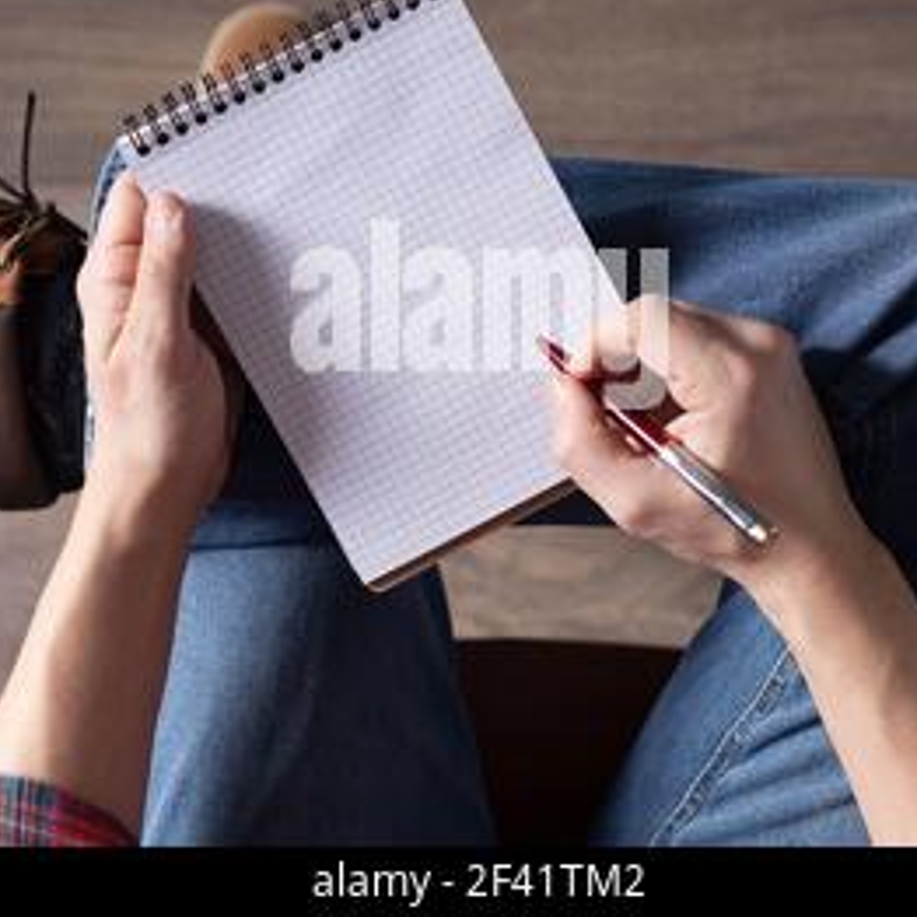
Query: Give me the longest visible dimension of the spiral notebook at <386, 260>.
Result: 213 mm.
Query: How broad is the spiral notebook at <386, 260>?
Result: 144 mm.
Query: How wide is the ballpoint pen at <673, 456> from the gripper's point of view?
Result: 10 mm.
Query: Compute the depth of the spiral notebook at <386, 260> in camera coordinates.
Result: 1048 mm.
